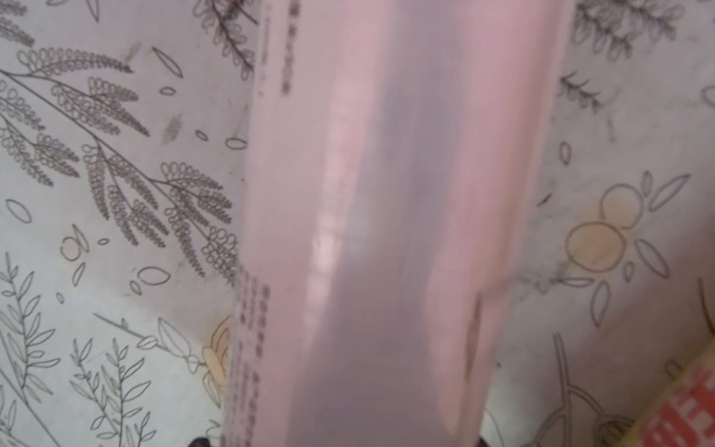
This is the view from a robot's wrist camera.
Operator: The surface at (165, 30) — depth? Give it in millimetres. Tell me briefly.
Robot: Approximately 97 mm.
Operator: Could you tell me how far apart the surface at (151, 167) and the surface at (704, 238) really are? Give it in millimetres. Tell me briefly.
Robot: The distance is about 127 mm.
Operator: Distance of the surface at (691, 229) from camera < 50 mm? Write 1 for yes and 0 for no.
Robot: 0
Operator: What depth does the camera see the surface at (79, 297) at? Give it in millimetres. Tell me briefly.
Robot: Estimated at 115 mm.
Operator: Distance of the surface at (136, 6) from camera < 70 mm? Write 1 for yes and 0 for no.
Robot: 0
